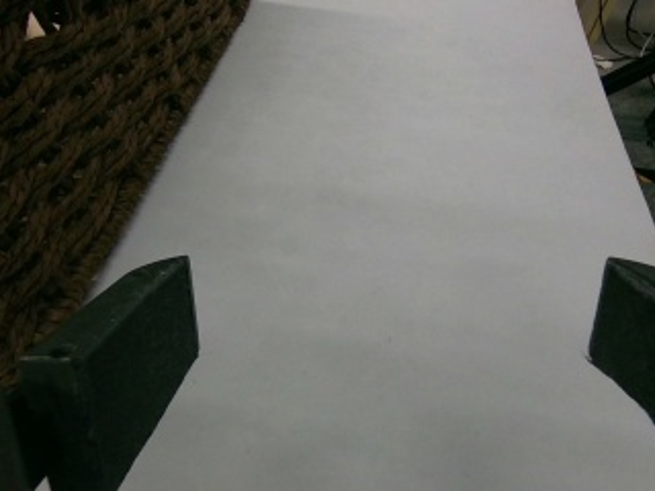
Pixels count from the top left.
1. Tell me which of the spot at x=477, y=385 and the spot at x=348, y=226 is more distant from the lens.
The spot at x=348, y=226
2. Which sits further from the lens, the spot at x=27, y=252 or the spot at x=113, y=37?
The spot at x=113, y=37
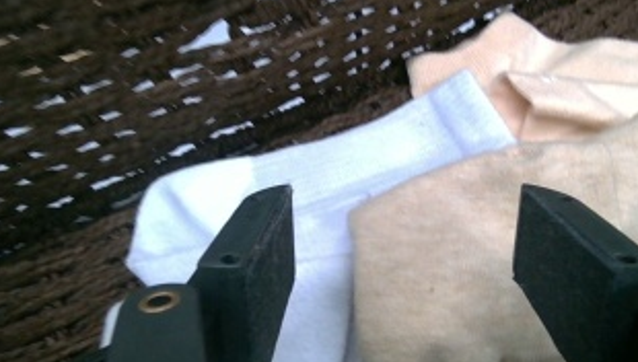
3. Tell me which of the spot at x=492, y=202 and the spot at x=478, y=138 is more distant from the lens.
The spot at x=478, y=138
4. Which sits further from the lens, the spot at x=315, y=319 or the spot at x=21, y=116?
The spot at x=21, y=116
